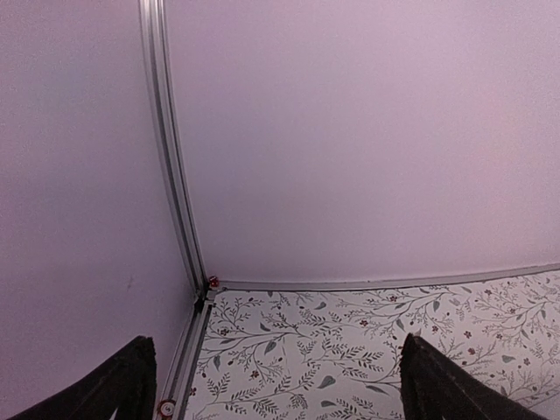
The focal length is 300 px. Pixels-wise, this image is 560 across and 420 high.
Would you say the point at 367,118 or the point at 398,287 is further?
the point at 398,287

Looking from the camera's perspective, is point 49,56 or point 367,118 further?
point 367,118

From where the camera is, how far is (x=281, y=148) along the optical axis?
49.1 cm

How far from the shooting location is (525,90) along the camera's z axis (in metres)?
0.396

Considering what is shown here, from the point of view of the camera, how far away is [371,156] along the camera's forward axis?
0.487 meters

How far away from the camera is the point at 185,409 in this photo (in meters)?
0.377

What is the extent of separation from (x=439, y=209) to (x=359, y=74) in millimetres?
304

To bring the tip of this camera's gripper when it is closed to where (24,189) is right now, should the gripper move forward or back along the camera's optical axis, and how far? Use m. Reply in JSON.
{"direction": "forward", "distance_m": 0.104}

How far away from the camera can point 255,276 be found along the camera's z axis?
0.634 m

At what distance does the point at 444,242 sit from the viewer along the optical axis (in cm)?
56.4

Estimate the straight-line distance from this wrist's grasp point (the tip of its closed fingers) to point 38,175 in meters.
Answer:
0.267

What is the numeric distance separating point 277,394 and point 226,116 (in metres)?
0.451

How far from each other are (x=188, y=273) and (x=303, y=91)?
42.6 cm

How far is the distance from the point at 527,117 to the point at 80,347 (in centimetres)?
79.6

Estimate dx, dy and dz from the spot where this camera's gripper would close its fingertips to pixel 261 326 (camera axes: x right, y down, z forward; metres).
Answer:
(-0.030, 0.171, 0.428)

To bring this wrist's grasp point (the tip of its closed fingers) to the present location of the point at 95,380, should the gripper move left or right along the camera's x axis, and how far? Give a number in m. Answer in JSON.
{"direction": "left", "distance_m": 0.049}

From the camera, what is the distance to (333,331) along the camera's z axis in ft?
1.659

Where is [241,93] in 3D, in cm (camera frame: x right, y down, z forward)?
(-5.8, -17.9, 44.9)

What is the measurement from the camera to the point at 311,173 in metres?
0.511

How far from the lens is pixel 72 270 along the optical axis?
263 millimetres

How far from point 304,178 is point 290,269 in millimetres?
208

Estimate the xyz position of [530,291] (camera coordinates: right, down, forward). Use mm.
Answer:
(603, 204, 512)

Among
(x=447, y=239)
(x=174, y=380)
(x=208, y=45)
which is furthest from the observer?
(x=447, y=239)

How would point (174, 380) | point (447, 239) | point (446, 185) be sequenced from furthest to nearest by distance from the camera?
point (447, 239) → point (446, 185) → point (174, 380)

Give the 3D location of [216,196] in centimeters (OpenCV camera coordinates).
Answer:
(-11.2, -1.8, 54.3)

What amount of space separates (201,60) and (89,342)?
42.8cm

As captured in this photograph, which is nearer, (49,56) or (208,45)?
(49,56)
